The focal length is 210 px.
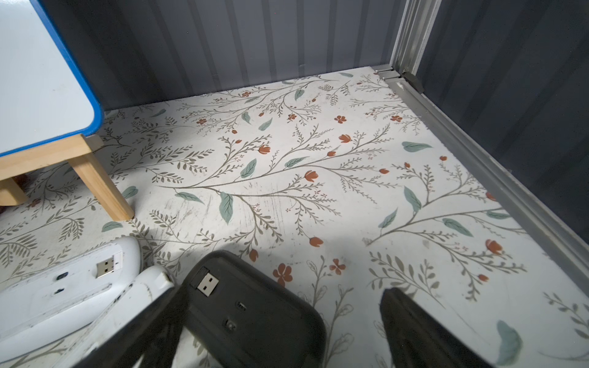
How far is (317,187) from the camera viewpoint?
22.8 cm

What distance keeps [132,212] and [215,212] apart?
9.0 centimetres

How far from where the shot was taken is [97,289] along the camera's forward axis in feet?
0.514

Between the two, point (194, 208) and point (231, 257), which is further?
point (194, 208)

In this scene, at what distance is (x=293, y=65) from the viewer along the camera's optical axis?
1.267 ft

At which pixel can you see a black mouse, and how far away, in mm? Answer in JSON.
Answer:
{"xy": [255, 319], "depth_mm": 134}

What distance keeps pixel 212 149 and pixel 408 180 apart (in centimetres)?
24.4

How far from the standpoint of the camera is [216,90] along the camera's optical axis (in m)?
0.404

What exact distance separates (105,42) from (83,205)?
0.850 ft

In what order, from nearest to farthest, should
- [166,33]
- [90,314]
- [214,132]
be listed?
[90,314] < [214,132] < [166,33]

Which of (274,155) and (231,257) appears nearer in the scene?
(231,257)

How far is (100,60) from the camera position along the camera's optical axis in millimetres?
350

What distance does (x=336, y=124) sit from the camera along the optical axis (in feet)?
0.964

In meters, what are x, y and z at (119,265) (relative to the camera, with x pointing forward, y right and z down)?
(0.168, -0.135, 0.065)

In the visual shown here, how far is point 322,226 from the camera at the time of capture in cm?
19.9

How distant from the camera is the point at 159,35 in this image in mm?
336

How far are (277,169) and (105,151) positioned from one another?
26.0cm

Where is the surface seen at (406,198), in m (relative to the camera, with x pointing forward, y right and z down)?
(0.209, 0.123, 0.017)
